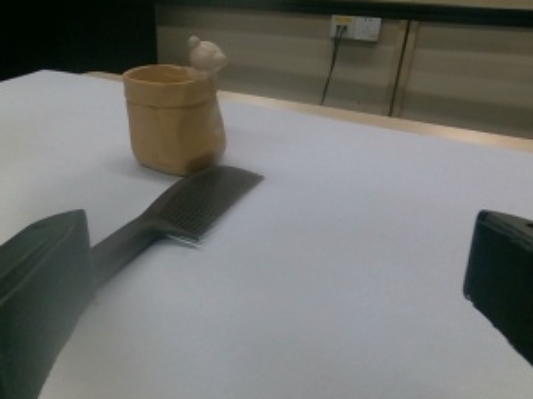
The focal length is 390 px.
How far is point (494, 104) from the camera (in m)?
1.302
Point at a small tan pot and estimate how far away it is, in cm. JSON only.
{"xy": [172, 108], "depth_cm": 30.1}
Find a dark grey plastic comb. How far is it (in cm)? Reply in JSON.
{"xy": [186, 210], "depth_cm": 27.2}
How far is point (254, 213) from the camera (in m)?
0.282
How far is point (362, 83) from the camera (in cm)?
147.9
